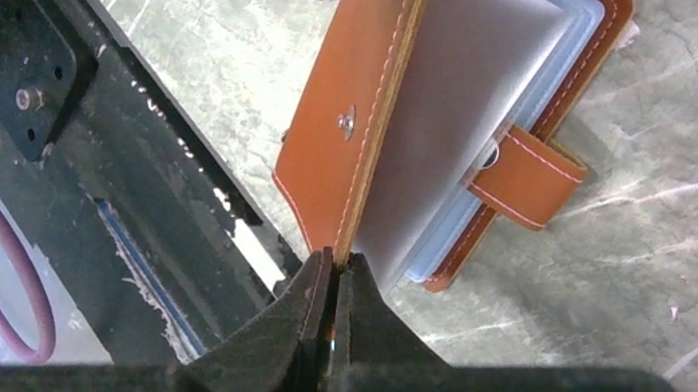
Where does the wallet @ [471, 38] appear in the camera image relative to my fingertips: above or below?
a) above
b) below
a)
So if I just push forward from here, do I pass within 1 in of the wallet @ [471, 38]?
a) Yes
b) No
b)
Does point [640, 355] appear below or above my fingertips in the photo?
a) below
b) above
a)
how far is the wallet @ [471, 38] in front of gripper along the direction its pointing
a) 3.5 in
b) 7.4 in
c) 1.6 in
c)
